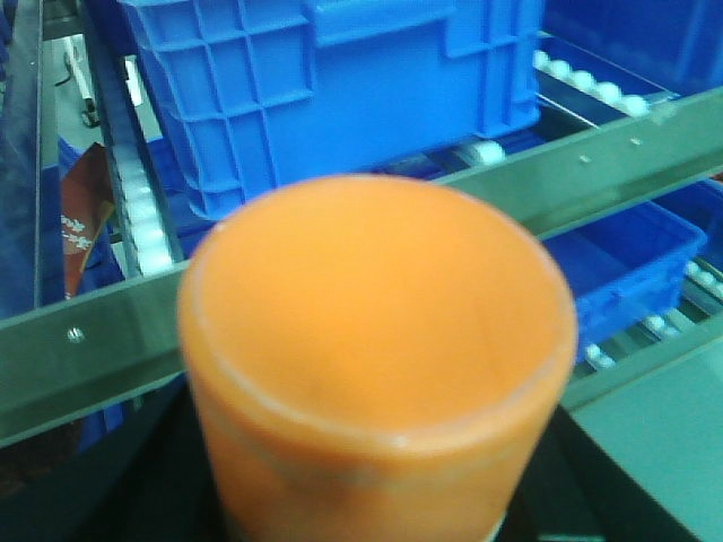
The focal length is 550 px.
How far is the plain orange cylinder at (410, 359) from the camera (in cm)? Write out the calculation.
Physical size ~ 5.0 cm
Endpoints: (184, 359), (573, 359)
Size in the image = 573 - 184 = 389 px
Distance from the camera = focal length * physical size / size in the image = 550 * 5.0 / 389 = 7.1 cm
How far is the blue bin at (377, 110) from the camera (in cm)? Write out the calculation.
Physical size ~ 30.9 cm
Endpoints: (159, 110), (538, 110)
Size in the image = 538 - 159 = 379 px
Distance from the camera = focal length * physical size / size in the image = 550 * 30.9 / 379 = 44.8 cm
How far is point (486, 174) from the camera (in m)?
0.453
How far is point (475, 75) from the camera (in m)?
0.449
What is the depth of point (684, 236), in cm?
81.4
